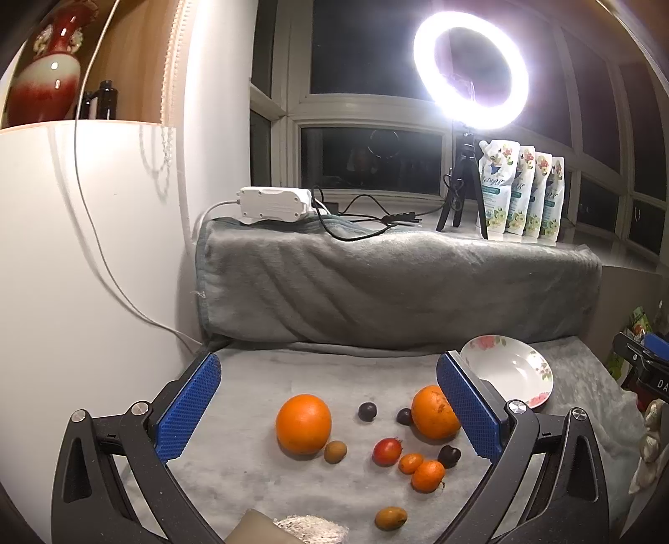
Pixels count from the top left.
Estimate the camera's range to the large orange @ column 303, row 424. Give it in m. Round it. about 0.24 meters
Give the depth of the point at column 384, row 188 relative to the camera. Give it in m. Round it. about 1.09 meters
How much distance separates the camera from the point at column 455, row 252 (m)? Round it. about 0.35 meters
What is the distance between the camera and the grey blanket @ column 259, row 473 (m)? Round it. about 0.22 meters
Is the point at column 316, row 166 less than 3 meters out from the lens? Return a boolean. true
